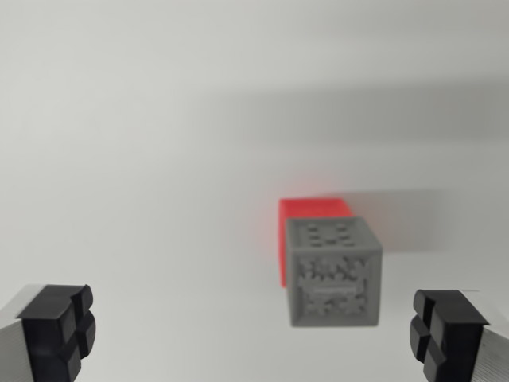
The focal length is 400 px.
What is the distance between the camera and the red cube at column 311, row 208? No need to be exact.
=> About 318 mm.
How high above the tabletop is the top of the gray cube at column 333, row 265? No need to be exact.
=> It reaches 108 mm.
